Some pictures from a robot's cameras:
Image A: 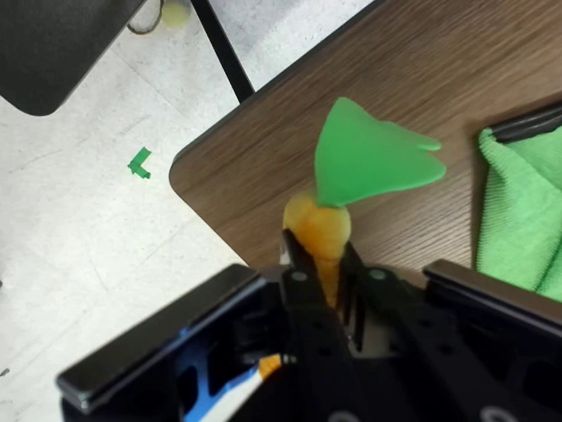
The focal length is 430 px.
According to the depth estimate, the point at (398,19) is 23.1 cm from the camera.
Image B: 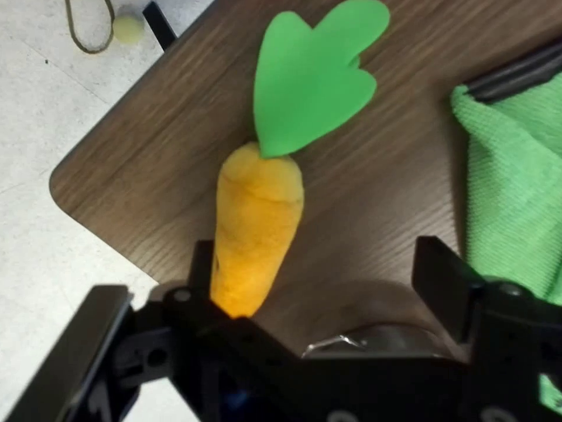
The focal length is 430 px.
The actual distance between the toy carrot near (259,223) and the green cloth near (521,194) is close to 12.1 cm.
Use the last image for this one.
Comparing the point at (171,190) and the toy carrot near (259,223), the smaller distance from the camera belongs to the toy carrot near (259,223).
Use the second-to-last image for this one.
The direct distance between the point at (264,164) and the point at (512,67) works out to 14.7 cm.
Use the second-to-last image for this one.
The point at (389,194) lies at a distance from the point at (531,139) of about 8.4 cm.
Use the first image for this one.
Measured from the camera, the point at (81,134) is 103.4 cm away.
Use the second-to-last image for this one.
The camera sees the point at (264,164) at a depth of 27.1 cm.
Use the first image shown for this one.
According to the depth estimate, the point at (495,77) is 24.8 cm from the camera.
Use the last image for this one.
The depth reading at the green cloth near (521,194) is 20.4 cm.
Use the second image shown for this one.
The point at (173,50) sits 17.8 cm from the camera.
